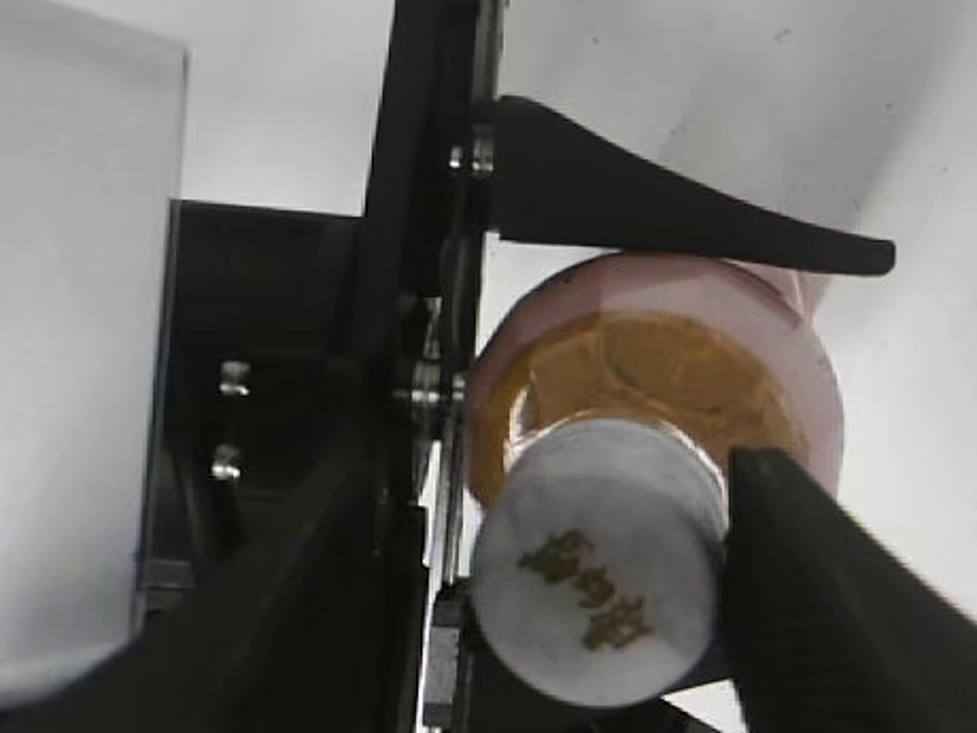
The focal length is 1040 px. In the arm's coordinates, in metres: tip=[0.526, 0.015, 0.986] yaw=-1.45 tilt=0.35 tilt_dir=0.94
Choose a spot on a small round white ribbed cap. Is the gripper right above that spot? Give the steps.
Small round white ribbed cap: at (595, 555)
Going straight down, the gripper lands at: (551, 532)
Gap right in the image ≈ 0.005 m
Gap up in the image ≈ -0.002 m
Image right, in the arm's axes = (cos(yaw), sin(yaw)) = (cos(-1.45), sin(-1.45)) = (0.121, -0.993)
Image up, in the arm's axes = (-sin(yaw), cos(yaw)) = (0.993, 0.121)
Move = gap right × image right + gap up × image up = 0.005 × (0.121, -0.993) + (-0.002) × (0.993, 0.121) = (-0.001, -0.005) m
New position = tip + move = (0.526, 0.015) + (-0.001, -0.005) = (0.525, 0.010) m
Length of the move = √((-0.001)² + (-0.005)²) = 0.005 m
Lined up (within 0.02 m)? 0.005 < 0.02, so yes
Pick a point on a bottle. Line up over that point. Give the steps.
Bottle: at (644, 364)
Going straight down, the gripper lands at: (551, 532)
Gap right in the image ≈ 0.003 m
Gap up in the image ≈ 0.010 m
Image right, in the arm's axes = (cos(yaw), sin(yaw)) = (cos(-1.45), sin(-1.45)) = (0.121, -0.993)
Image up, in the arm's axes = (-sin(yaw), cos(yaw)) = (0.993, 0.121)
Move = gap right × image right + gap up × image up = 0.003 × (0.121, -0.993) + 0.010 × (0.993, 0.121) = (0.010, -0.002) m
New position = tip + move = (0.526, 0.015) + (0.010, -0.002) = (0.536, 0.013) m
Length of the move = √(0.010² + (-0.002)²) = 0.010 m
Lined up already (within 0.02 m)? 0.010 < 0.02, so yes
